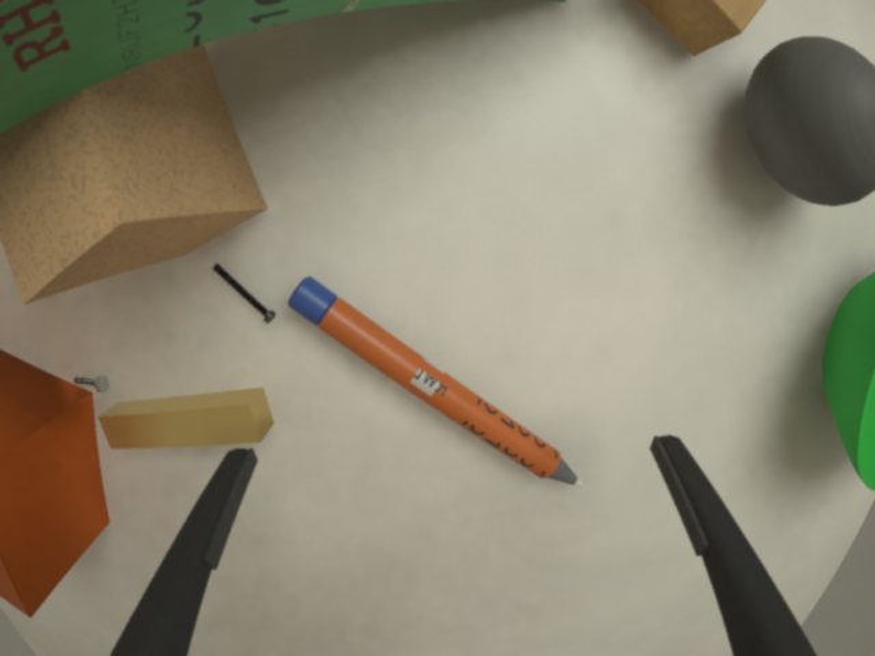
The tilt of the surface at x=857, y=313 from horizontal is 62°.
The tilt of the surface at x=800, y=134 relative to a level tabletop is 65°.
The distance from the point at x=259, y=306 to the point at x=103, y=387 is 8 cm.
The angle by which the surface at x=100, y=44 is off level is 90°.
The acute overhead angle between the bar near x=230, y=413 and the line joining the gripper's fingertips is 6°.
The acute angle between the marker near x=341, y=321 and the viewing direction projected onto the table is 52°.
